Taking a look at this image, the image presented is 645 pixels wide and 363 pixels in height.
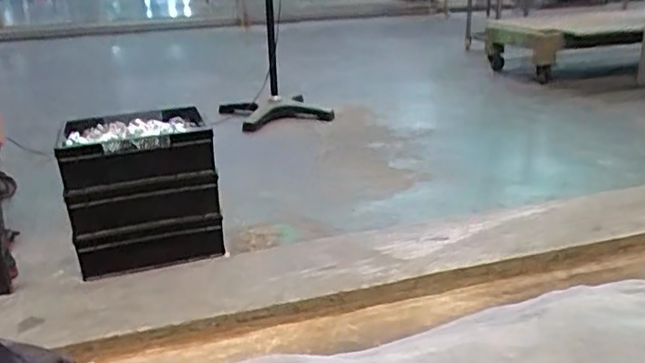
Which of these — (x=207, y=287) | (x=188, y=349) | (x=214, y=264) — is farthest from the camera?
(x=214, y=264)

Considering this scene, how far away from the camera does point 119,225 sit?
1281 millimetres

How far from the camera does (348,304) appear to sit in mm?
1153

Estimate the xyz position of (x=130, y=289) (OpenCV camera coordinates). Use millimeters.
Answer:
(-358, 202, 1128)

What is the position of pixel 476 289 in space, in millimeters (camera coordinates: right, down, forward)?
(308, 215, 1208)

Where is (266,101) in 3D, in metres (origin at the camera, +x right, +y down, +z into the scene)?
(-0.256, -0.362, 2.753)

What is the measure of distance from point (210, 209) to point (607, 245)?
0.865 metres

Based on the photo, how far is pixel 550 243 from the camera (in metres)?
1.266

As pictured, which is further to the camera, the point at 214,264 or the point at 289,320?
the point at 214,264

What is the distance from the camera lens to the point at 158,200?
1.272m

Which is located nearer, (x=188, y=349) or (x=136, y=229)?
(x=188, y=349)

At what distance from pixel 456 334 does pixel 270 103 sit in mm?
2023

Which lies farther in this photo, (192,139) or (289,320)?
(192,139)

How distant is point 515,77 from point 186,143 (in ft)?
6.021

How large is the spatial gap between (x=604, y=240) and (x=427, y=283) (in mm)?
407

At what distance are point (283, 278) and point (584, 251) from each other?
2.066 ft

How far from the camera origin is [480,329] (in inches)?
33.69

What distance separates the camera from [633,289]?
2.977ft

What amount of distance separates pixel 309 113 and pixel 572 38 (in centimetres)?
122.1

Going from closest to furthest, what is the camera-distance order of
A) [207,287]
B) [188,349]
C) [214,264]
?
[188,349] < [207,287] < [214,264]

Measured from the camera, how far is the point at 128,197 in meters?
1.248

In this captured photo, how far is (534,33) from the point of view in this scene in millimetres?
2595

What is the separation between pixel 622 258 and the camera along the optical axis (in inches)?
49.86
